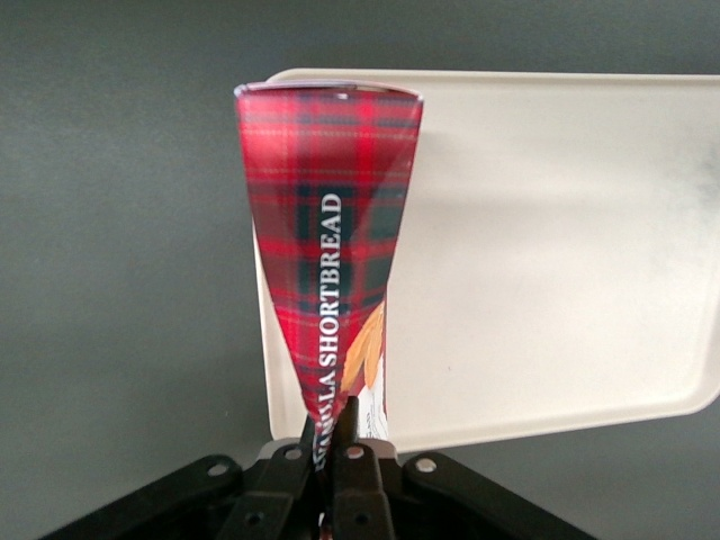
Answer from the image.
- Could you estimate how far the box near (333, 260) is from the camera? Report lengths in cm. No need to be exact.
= 11
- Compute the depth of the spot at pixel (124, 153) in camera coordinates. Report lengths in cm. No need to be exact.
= 26
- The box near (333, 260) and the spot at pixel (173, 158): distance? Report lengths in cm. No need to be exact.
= 20
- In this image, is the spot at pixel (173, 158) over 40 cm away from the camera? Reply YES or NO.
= NO
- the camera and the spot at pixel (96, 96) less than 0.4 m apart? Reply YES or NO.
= YES
